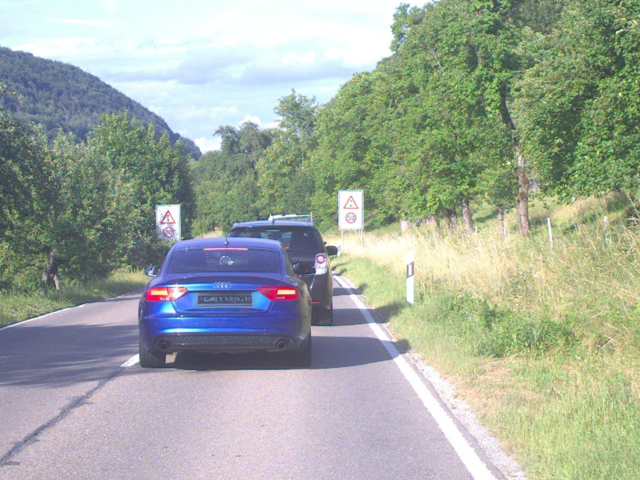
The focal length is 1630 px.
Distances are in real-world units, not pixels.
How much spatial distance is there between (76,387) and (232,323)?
1726 millimetres

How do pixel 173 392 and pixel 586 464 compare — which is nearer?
pixel 586 464

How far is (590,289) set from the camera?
23.6 meters

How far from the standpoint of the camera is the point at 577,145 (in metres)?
38.6

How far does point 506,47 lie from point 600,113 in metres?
4.43

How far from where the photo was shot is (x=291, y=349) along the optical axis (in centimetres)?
1660

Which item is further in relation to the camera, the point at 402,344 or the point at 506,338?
the point at 402,344

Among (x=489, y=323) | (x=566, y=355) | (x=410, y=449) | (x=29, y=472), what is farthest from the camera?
(x=489, y=323)

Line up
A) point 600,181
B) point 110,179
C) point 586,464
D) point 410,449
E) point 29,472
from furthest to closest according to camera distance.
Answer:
1. point 110,179
2. point 600,181
3. point 410,449
4. point 29,472
5. point 586,464

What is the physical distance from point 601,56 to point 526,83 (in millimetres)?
5614

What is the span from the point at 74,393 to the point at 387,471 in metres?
5.57

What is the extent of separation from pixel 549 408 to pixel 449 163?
41.6m

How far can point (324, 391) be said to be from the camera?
15.0 m

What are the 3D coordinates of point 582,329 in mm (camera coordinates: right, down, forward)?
(3046, 1027, 18838)

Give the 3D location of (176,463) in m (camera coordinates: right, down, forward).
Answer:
(-0.92, 1.42, 10.43)

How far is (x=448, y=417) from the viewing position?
13.0 meters

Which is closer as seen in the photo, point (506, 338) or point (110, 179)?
point (506, 338)

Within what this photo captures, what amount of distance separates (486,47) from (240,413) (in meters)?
31.0

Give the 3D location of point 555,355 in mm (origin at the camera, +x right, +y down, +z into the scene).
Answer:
(2624, 1273, 18073)

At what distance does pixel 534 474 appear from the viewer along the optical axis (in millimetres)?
10099

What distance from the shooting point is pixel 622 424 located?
1074 cm

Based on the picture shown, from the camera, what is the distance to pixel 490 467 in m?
10.4

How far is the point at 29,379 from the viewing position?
649 inches
